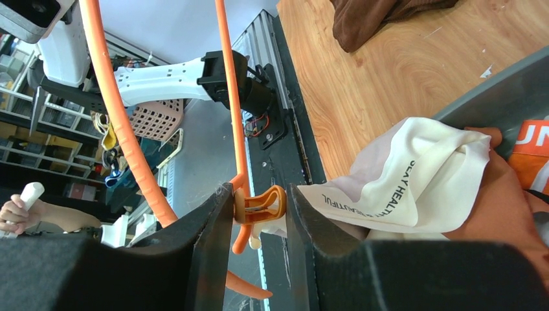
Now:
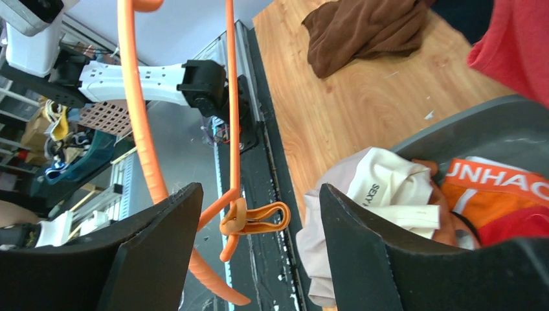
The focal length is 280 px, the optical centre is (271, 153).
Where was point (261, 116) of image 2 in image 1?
[289, 103]
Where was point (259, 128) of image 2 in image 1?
[287, 116]
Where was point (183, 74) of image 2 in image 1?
[203, 67]
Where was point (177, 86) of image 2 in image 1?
[197, 80]
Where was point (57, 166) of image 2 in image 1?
[114, 174]
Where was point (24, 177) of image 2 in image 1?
[101, 188]
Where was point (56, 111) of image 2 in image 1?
[104, 122]
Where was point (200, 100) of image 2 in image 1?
[221, 92]
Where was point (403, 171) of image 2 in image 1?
[449, 142]
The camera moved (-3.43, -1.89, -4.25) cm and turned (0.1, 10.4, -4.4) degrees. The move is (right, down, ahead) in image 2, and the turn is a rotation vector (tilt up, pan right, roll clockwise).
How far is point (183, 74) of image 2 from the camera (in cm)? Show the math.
Same point in image 1: (203, 67)
Lens distortion: small
Corrected for the turn = (203, 67) rotated by (-0.1, -10.4, 4.4) degrees = (154, 55)
Disparity in x = 154 - 183 = -29 px
Pixels from centre = 154 - 271 = -117 px
Depth = (focal length · move right - pixels from centre · move ahead) / disparity = (280 · (-3.43) - (-117) · (-4.25)) / (-29) = (-960.4 - 497.25) / (-29) = -1457.65 / (-29) = 50.3 cm
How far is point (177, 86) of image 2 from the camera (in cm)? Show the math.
Same point in image 1: (197, 80)
Lens distortion: small
Corrected for the turn = (197, 80) rotated by (-0.1, -10.4, 4.4) degrees = (146, 68)
Disparity in x = 146 - 177 = -31 px
Pixels from centre = 146 - 271 = -125 px
Depth = (focal length · move right - pixels from centre · move ahead) / disparity = (280 · (-3.43) - (-125) · (-4.25)) / (-31) = (-960.4 - 531.25) / (-31) = -1491.65 / (-31) = 48.1 cm
